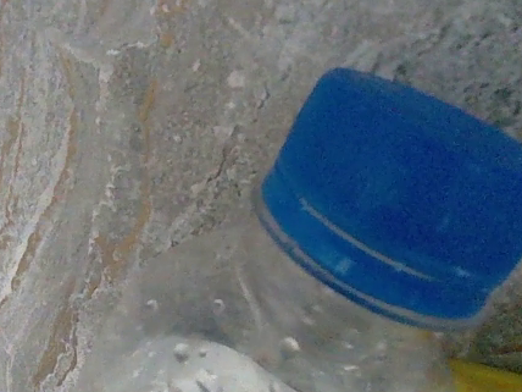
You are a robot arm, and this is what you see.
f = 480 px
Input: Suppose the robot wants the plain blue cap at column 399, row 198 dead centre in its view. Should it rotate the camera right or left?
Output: right
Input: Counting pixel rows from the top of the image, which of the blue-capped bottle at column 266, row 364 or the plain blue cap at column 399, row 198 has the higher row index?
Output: the blue-capped bottle
